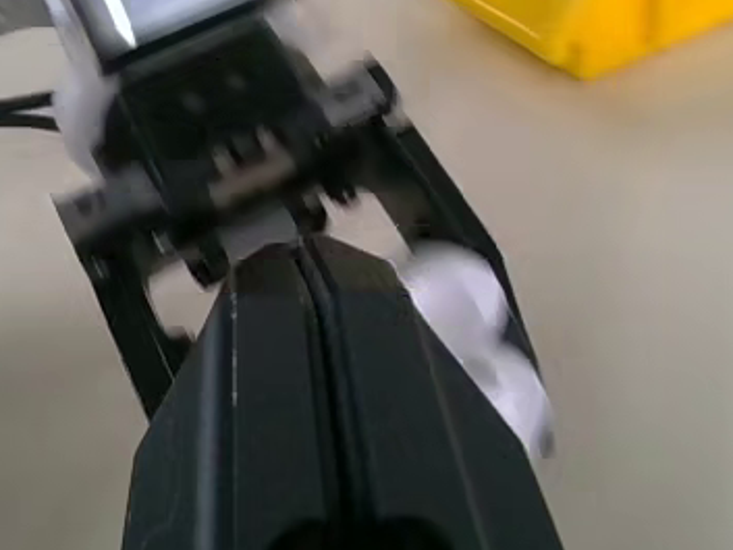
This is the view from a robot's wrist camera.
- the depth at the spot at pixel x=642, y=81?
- 0.348 m.
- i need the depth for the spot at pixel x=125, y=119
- 0.162 m.
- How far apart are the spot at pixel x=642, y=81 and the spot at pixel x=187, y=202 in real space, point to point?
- 0.249 m.
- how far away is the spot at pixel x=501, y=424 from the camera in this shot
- 0.070 m.
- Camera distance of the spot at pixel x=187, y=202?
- 0.159 m.
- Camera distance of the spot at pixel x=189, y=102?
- 0.163 m.
